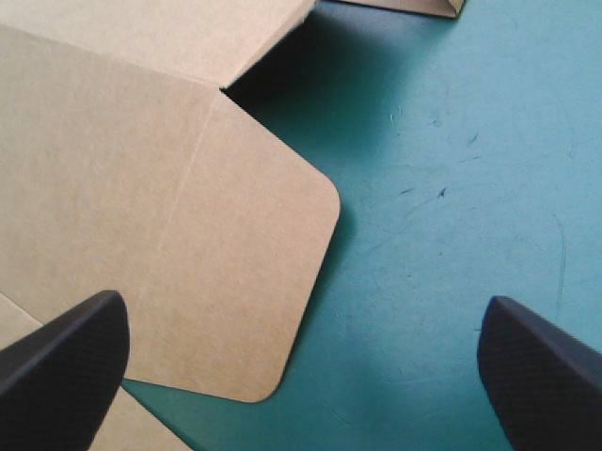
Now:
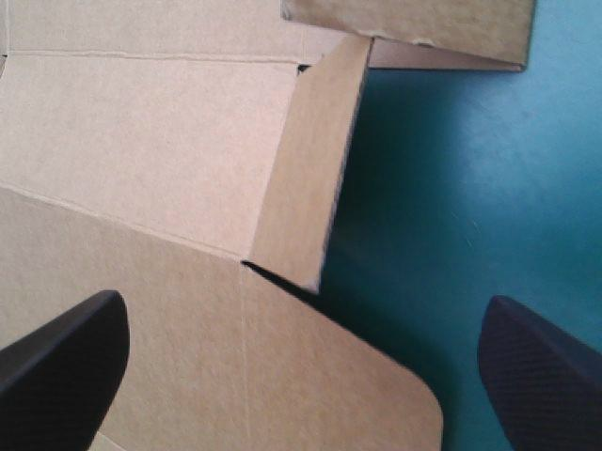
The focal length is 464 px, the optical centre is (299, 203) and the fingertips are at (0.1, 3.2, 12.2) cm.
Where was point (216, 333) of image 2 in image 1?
[169, 151]
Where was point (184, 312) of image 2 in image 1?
[146, 134]
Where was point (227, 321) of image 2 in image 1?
[185, 139]
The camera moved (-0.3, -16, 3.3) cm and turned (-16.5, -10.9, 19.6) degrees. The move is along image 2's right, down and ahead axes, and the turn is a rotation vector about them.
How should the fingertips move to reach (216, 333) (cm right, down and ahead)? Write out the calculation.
In image 1: (169, 151)
Lens distortion: small
Corrected for the turn = (169, 151) rotated by (16.5, 10.9, -19.6) degrees = (221, 49)
Shift in y = 49 − 333 = -284 px
Pixels from centre = 49 − 203 = -154 px
Depth = (focal length × move down − pixels from centre × move ahead) ÷ shift = (464 × (-16) − (-154) × 3.3) ÷ (-284) = (-7424 − (-508.2)) ÷ (-284) = -6915.8 ÷ (-284) = 24.4 cm
Right of the camera = (x − centre x) × depth ÷ focal length = (216 − 299) × 24.4 ÷ 464 = -4.4 cm
Down from the camera = (y − centre y) × depth ÷ focal length = (333 − 203) × 24.4 ÷ 464 = 6.8 cm
From the fingertips = (right, down, depth) − fingertips = (-4.4, 6.8, 24.4) − (0.1, 3.2, 12.2) = (-4.5, 3.6, 12.2) cm
Would closing now pinch that exact spot? no
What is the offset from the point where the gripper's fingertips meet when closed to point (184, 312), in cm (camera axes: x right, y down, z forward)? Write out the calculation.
In image 1: (146, 134)
Lens distortion: small
Corrected for the turn = (146, 134) rotated by (16.5, 10.9, -19.6) degrees = (193, 41)
Shift in y = 41 − 312 = -271 px
Pixels from centre = 41 − 203 = -162 px
Depth = (focal length × move down − pixels from centre × move ahead) ÷ shift = (464 × (-16) − (-162) × 3.3) ÷ (-271) = (-7424 − (-534.6)) ÷ (-271) = -6889.4 ÷ (-271) = 25.4 cm
Right of the camera = (x − centre x) × depth ÷ focal length = (184 − 299) × 25.4 ÷ 464 = -6.3 cm
Down from the camera = (y − centre y) × depth ÷ focal length = (312 − 203) × 25.4 ÷ 464 = 6.0 cm
From the fingertips = (right, down, depth) − fingertips = (-6.3, 6.0, 25.4) − (0.1, 3.2, 12.2) = (-6.4, 2.8, 13.2) cm
Would closing now pinch that exact spot? no
